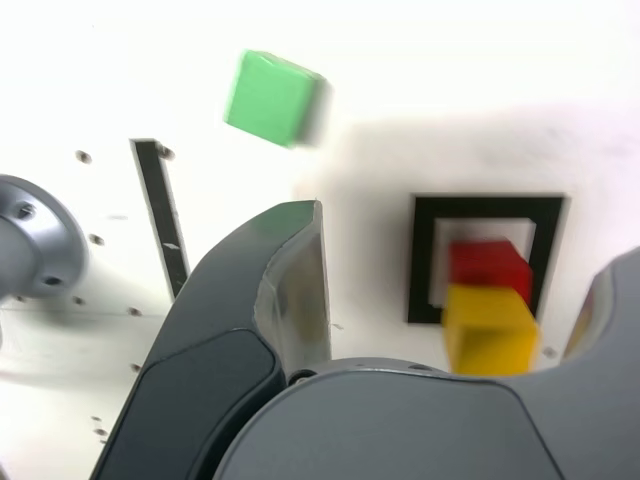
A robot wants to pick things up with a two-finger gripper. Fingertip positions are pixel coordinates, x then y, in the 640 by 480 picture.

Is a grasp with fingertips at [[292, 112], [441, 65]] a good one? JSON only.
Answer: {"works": false, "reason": "finger_hits_object"}

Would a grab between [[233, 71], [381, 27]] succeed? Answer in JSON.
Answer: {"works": false, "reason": "slips"}

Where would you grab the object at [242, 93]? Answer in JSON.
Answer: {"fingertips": [[229, 75], [327, 115]]}

